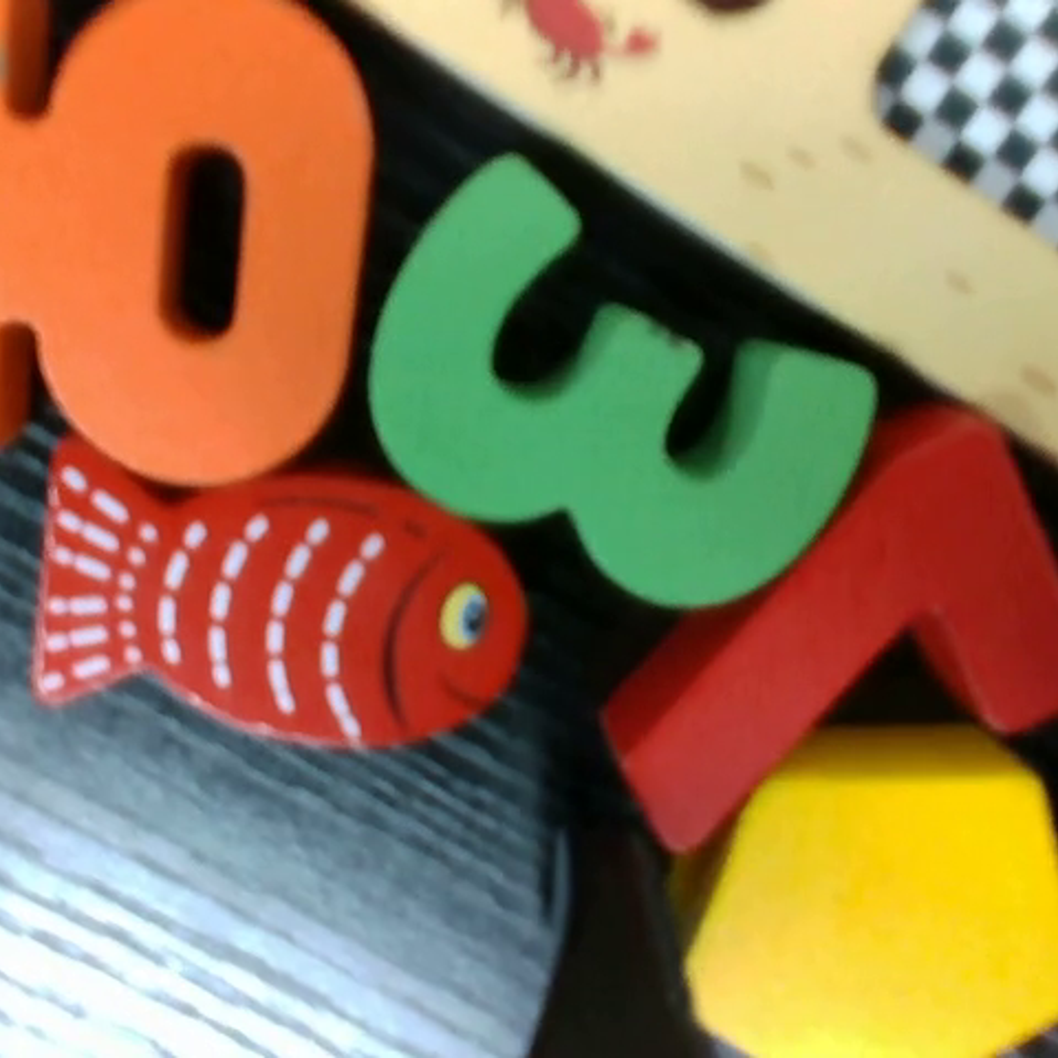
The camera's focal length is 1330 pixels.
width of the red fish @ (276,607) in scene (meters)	0.023
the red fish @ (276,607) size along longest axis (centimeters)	4.1
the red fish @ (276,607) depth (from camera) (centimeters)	11.0
